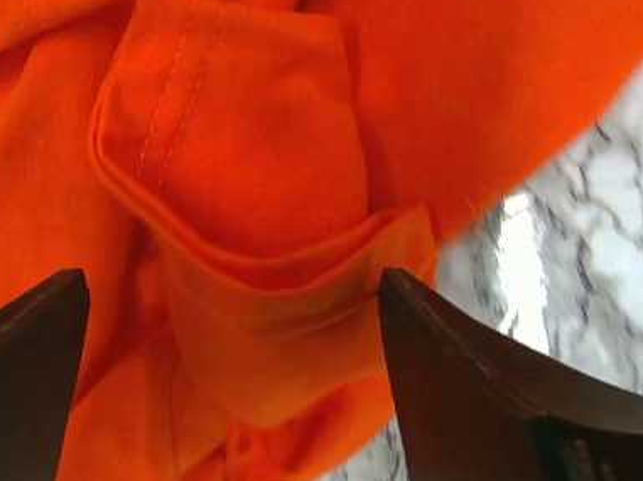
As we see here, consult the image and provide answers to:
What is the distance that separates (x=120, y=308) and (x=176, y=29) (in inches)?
2.86

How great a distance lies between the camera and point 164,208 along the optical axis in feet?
0.442

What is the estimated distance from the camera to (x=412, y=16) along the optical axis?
0.158m

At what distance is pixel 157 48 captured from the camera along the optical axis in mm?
140

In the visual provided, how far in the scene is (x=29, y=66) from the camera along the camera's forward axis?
13.7 centimetres

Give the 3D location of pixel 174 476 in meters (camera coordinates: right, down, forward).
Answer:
(-0.038, 0.061, 0.172)

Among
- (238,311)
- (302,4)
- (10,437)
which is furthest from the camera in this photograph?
(302,4)

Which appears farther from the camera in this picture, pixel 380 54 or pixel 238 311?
pixel 380 54

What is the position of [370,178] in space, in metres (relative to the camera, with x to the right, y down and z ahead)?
(0.012, -0.016, 0.169)

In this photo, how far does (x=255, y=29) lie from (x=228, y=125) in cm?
2.2

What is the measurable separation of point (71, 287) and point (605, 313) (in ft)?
0.456

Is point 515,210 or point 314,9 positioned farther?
point 515,210

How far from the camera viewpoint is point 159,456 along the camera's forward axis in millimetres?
168

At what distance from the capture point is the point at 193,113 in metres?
0.146

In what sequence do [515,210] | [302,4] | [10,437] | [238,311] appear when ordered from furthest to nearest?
[515,210] → [302,4] → [238,311] → [10,437]

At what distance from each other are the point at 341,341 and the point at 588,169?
7.9 centimetres

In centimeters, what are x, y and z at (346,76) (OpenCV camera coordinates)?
(0.6, -3.9, 15.9)

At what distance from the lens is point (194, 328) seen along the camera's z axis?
0.482 feet

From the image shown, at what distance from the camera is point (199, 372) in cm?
15.4

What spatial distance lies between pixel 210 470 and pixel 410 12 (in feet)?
0.481

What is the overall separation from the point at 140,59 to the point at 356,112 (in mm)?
55

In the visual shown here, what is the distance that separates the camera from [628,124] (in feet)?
0.558
